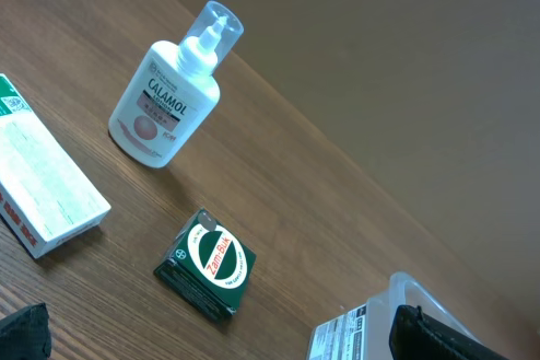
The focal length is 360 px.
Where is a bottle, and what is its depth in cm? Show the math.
Position in the image: (169, 99)
Opposite edges: (144, 59), (214, 105)
Size in the image = √((214 - 144)² + (105 - 59)²) = 84 px
Actual size ≈ 6.1 cm
Distance = focal length × actual size / size in the image = 360 × 6.1 / 84 = 26.1 cm
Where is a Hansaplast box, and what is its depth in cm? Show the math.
Position in the image: (206, 267)
Opposite edges: (175, 238), (243, 293)
Size in the image = √((243 - 175)² + (293 - 238)²) = 87 px
Actual size ≈ 6.4 cm
Distance = focal length × actual size / size in the image = 360 × 6.4 / 87 = 26.5 cm
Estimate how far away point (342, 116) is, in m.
0.592
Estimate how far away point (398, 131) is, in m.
0.581
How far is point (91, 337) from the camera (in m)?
0.206
